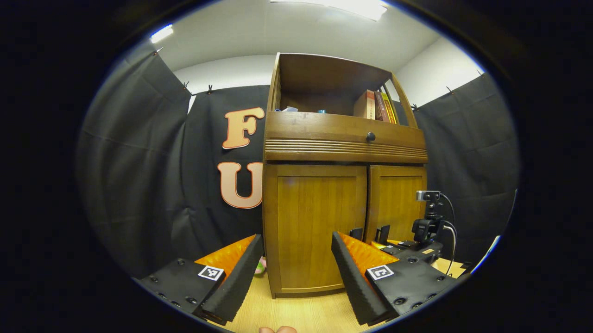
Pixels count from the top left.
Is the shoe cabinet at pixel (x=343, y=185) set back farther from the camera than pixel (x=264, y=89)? No.
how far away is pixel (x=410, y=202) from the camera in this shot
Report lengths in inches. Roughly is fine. 15
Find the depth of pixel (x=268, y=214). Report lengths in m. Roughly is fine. 0.35
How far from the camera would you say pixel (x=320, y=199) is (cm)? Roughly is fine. 37
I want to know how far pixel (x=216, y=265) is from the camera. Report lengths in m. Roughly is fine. 0.07
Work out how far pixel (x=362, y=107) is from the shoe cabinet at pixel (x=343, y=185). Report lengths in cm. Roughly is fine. 51
